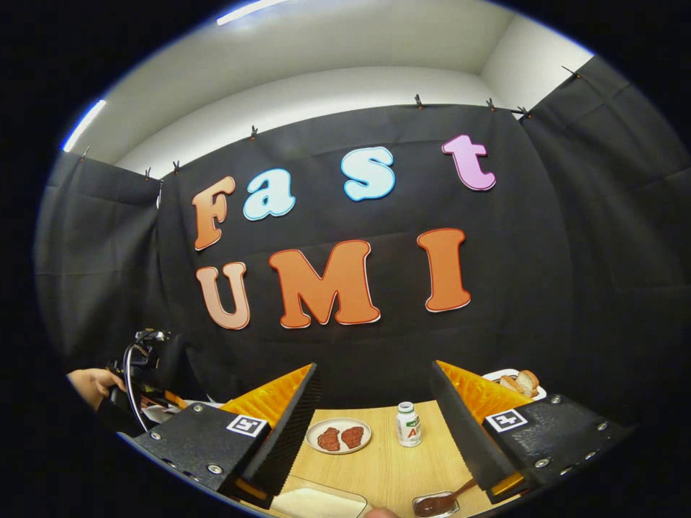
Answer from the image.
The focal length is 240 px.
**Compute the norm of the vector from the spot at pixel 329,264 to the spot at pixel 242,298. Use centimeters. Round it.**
~41 centimeters.

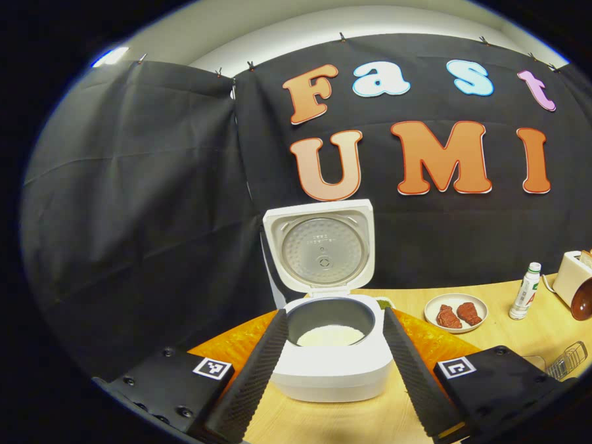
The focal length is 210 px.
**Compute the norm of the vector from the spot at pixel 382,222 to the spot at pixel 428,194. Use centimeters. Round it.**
~22 centimeters.

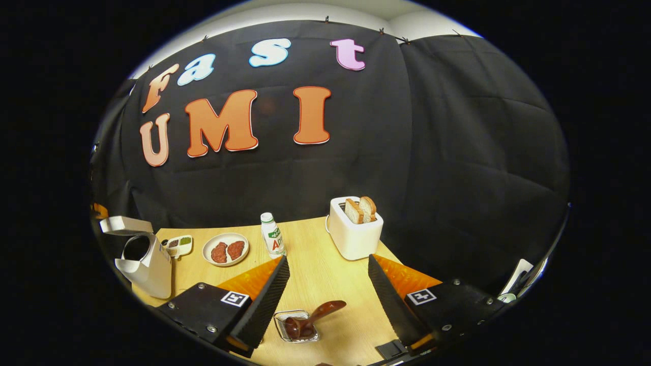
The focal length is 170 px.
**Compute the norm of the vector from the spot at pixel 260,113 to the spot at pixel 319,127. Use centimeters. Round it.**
~27 centimeters.

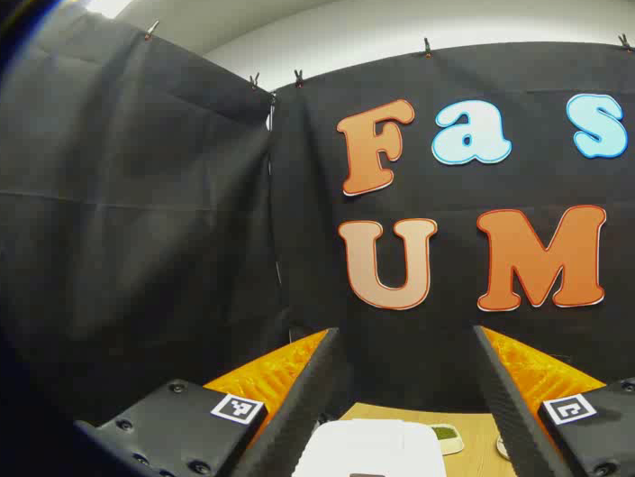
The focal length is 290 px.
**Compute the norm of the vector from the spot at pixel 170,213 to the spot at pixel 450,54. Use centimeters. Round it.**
~112 centimeters.

